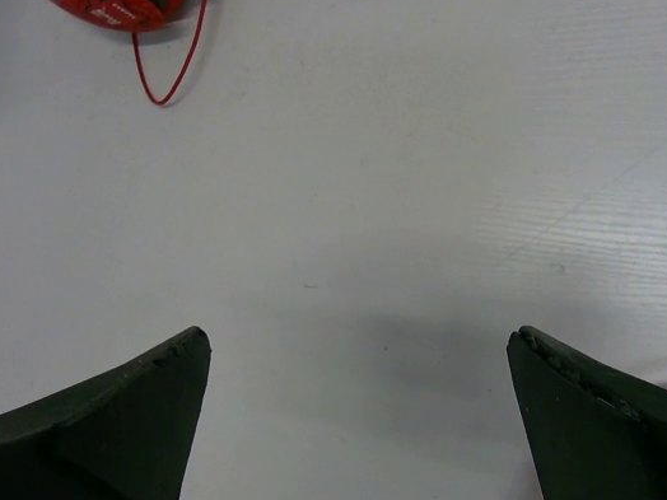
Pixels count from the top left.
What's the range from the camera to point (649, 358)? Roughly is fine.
The depth is 239 mm.
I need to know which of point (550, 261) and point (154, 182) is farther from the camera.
That would be point (154, 182).
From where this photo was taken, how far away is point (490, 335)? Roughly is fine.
I'd say 273 mm.
